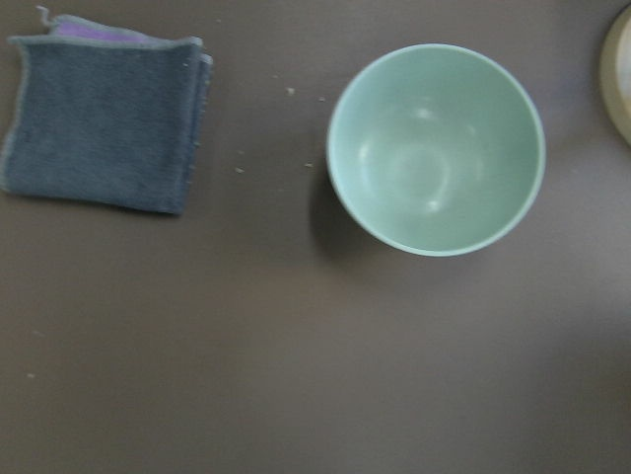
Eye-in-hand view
Measured from the camera, the point at (374, 390) is 12.5 in away.
The estimated depth of the point at (166, 384) from the camera is 12.2 in.
As the crow flies, the point at (216, 451) to the point at (374, 390) is 4.5 in.
Measured point to point, the point at (590, 207) and the point at (572, 192) are 0.7 in apart.
Relative to the camera, the point at (590, 207) sits at a depth of 13.4 in.
The distance between the lens and the point at (290, 147) is 13.1 in.
Relative to the camera, the point at (572, 192) sits at a depth of 13.4 in.
